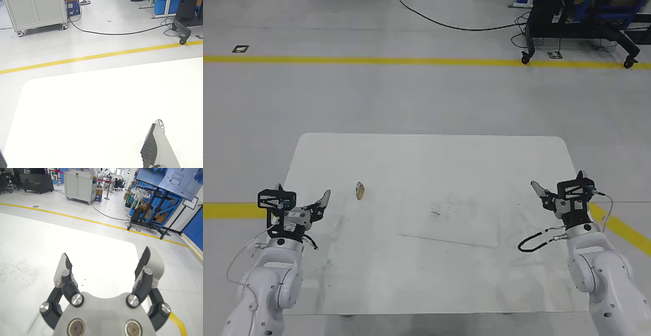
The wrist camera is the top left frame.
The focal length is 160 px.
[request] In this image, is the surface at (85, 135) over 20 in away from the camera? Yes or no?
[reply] no
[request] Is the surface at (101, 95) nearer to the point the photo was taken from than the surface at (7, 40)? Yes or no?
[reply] yes
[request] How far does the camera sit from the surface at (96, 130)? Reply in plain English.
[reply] About 11.6 in from the camera.
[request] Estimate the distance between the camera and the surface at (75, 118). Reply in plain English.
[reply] 12.7 in from the camera.
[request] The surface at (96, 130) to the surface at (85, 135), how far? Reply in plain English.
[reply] Approximately 0.9 in.
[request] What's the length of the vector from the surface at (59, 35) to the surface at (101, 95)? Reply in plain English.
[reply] 97.8 in
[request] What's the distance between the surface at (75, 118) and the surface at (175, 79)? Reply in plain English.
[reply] It's about 9.9 in.
